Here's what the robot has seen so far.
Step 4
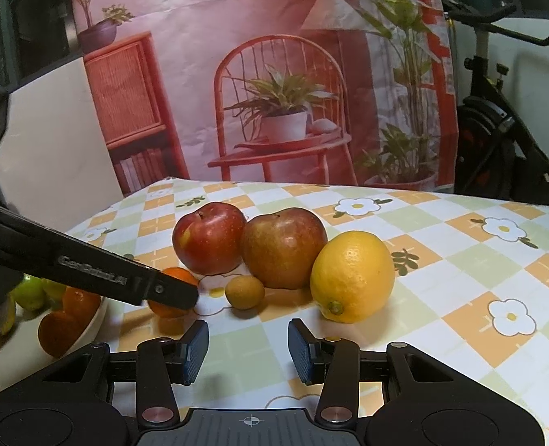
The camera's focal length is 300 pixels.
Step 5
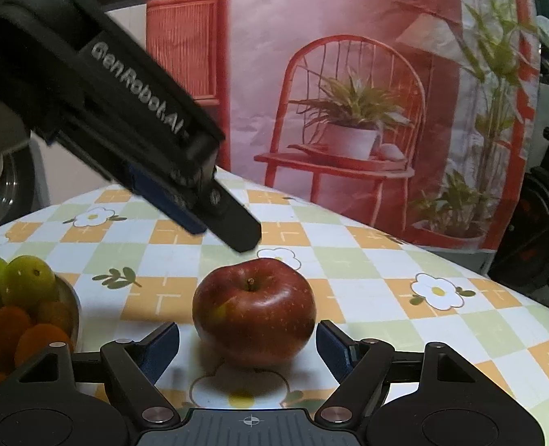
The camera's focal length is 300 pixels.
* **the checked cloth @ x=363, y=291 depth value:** 24.4 cm.
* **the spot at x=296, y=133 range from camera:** 75.4 cm.
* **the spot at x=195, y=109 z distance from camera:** 8.0 cm.
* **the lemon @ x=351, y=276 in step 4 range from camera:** 16.6 cm.
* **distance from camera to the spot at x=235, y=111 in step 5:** 71.1 cm.
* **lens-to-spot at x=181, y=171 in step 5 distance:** 8.2 cm.
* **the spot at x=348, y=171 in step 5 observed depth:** 80.4 cm.
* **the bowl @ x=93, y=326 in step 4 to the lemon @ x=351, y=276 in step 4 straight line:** 18.0 cm.
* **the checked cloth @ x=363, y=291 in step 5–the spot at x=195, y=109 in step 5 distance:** 21.1 cm.
